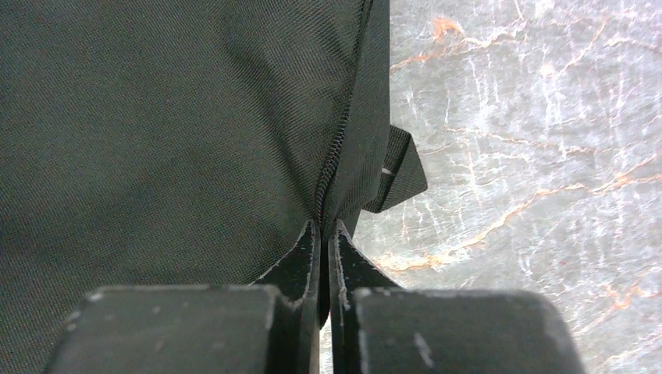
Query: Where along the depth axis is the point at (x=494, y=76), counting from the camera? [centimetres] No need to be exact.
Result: about 22 centimetres
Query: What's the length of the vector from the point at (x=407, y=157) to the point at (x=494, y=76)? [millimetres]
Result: about 83 millimetres
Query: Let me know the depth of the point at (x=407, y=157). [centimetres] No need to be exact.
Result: about 20 centimetres
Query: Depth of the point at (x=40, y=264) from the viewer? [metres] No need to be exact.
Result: about 0.16 metres
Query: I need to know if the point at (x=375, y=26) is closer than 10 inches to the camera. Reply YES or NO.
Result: YES
